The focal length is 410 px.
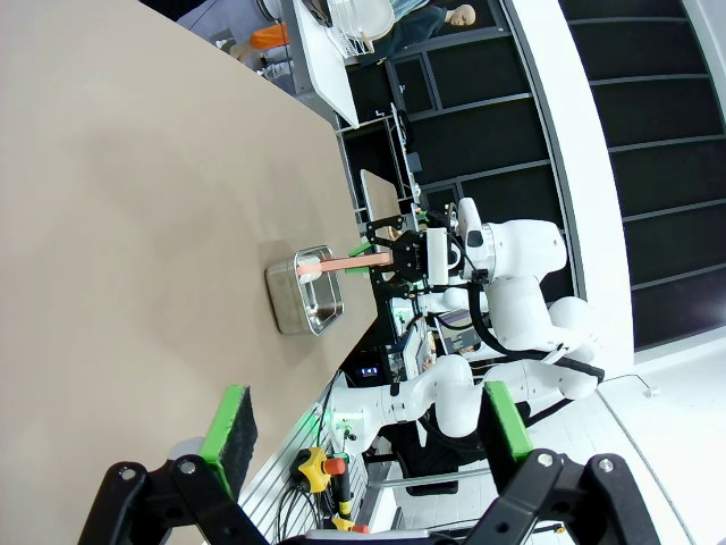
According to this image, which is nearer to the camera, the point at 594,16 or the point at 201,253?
the point at 201,253

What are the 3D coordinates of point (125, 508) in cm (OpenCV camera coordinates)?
(-5.8, 5.6, 7.9)

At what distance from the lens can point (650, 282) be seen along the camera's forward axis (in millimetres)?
3596

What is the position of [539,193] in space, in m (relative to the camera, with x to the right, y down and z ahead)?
(1.762, -0.847, 3.783)

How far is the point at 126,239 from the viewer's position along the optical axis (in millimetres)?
332

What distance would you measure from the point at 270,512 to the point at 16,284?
25.85 inches

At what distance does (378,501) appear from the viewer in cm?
120.9

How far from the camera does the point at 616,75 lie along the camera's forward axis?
326.1cm

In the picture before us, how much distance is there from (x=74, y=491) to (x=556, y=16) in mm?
4652

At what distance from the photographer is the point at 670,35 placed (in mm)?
2975

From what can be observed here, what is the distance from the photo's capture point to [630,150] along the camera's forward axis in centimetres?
339.2

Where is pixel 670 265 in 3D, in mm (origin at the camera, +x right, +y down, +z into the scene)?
(3278, -146, 3510)

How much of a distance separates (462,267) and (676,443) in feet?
10.98

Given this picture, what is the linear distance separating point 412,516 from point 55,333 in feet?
9.17

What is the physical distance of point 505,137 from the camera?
147.24 inches

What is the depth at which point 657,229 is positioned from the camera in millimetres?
3479

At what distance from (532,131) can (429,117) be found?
1.05m

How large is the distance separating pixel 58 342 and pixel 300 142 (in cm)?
70.3

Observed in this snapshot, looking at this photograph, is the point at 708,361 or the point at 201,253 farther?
the point at 708,361

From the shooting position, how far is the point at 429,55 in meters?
3.72

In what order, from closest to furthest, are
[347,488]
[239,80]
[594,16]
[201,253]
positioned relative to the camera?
[201,253] → [239,80] → [347,488] → [594,16]

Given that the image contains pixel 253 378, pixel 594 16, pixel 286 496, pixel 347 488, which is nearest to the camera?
pixel 253 378

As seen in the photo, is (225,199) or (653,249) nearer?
(225,199)
